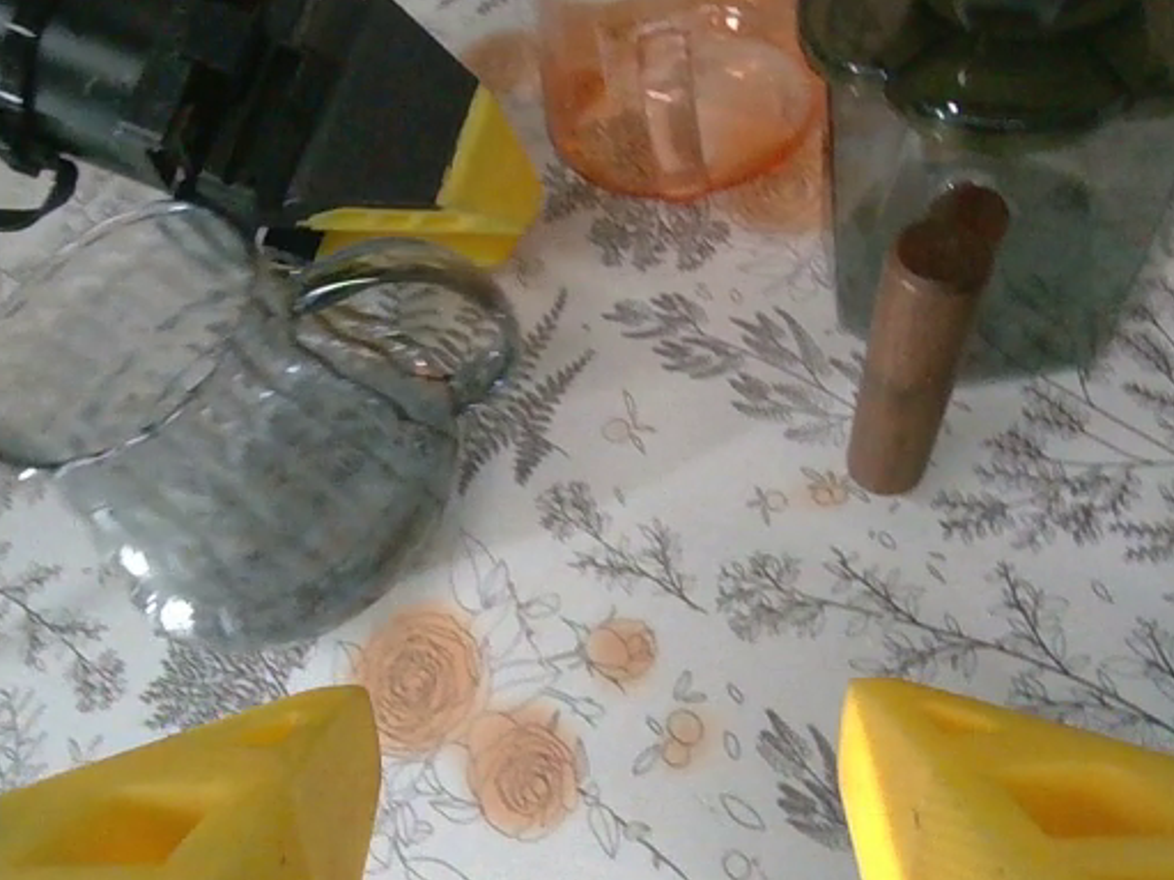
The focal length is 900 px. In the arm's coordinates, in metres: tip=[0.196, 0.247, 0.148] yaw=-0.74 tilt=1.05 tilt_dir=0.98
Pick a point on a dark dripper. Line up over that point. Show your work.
Dark dripper: pixel (1039, 88)
Going straight down, the gripper lands at: (754, 865)
Offset right in the picture ≈ 0.079 m
Offset up in the picture ≈ 0.115 m
Picture right, in the arm's axes = (cos(yaw), sin(yaw)) = (cos(-0.74), sin(-0.74)) = (0.738, -0.674)
Picture up, in the arm's axes = (-sin(yaw), cos(yaw)) = (0.674, 0.738)
Move = offset right × picture right + offset up × picture up = 0.079 × (0.738, -0.674) + 0.115 × (0.674, 0.738) = (0.136, 0.032) m
New position = tip + move = (0.196, 0.247) + (0.136, 0.032) = (0.332, 0.279) m
Distance to move = √(0.136² + 0.032²) = 0.140 m
Lined up already (within 0.02 m)? 0.140 ≥ 0.02, so no
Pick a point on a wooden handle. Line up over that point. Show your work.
Wooden handle: pixel (917, 350)
Going straight down, the gripper lands at: (754, 865)
Offset right in the picture ≈ 0.050 m
Offset up in the picture ≈ 0.079 m
Picture right, in the arm's axes = (cos(yaw), sin(yaw)) = (cos(-0.74), sin(-0.74)) = (0.738, -0.674)
Picture up, in the arm's axes = (-sin(yaw), cos(yaw)) = (0.674, 0.738)
Move = offset right × picture right + offset up × picture up = 0.050 × (0.738, -0.674) + 0.079 × (0.674, 0.738) = (0.090, 0.025) m
New position = tip + move = (0.196, 0.247) + (0.090, 0.025) = (0.286, 0.272) m
Distance to move = √(0.090² + 0.025²) = 0.093 m
Lined up already (within 0.02 m)? 0.093 ≥ 0.02, so no
